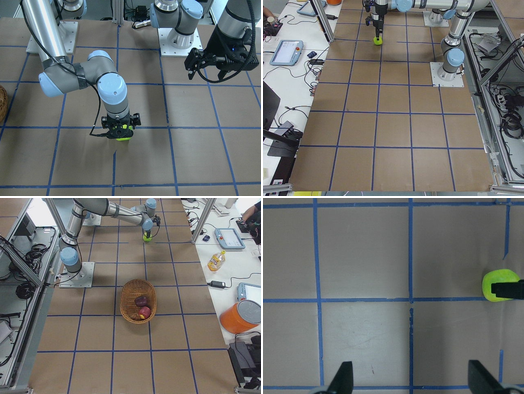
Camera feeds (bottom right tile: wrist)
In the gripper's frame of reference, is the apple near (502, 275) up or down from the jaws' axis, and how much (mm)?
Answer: up 74
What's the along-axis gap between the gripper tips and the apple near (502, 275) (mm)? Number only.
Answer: 278
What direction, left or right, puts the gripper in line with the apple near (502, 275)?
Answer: right
